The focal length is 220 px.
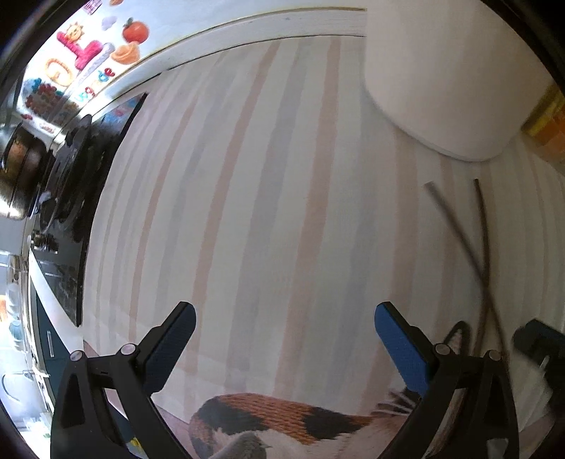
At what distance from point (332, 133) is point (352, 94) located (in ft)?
0.18

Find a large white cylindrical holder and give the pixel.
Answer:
(448,77)

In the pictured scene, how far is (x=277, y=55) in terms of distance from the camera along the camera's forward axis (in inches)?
8.22

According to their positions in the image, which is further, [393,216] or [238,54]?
[238,54]

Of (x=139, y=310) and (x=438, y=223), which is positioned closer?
(x=438, y=223)

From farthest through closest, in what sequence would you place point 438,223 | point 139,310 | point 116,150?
point 116,150, point 139,310, point 438,223

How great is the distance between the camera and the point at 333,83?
0.612ft

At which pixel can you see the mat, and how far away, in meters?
(268, 197), 0.183 meters

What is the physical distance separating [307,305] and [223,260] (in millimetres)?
81

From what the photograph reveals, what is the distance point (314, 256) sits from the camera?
0.17 m

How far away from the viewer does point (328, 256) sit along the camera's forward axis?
0.16 metres

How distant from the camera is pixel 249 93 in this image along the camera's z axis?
8.05 inches

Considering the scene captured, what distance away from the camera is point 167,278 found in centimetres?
19.4

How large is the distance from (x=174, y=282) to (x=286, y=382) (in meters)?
0.14

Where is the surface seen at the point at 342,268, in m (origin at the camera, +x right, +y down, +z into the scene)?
(0.041, 0.025, 0.161)

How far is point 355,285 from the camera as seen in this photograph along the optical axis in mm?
156

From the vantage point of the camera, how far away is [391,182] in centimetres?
16.3

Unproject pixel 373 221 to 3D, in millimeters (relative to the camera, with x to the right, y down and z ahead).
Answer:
(66, -11, 161)

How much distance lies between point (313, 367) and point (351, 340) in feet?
0.12

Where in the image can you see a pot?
(22, 171)
